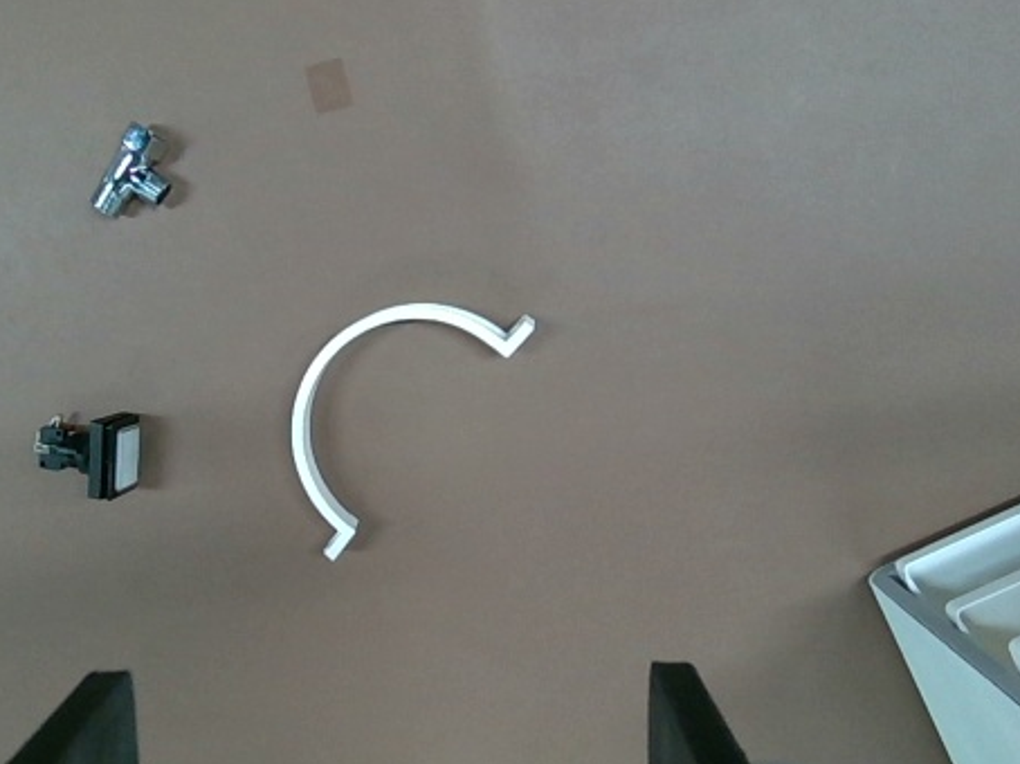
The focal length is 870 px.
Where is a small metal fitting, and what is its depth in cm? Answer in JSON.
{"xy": [133, 176], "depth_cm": 53.1}
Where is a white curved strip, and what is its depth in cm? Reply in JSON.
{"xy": [502, 340], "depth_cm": 54.1}
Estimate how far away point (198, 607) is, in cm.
58.3
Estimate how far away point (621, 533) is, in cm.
57.4
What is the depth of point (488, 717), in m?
0.592
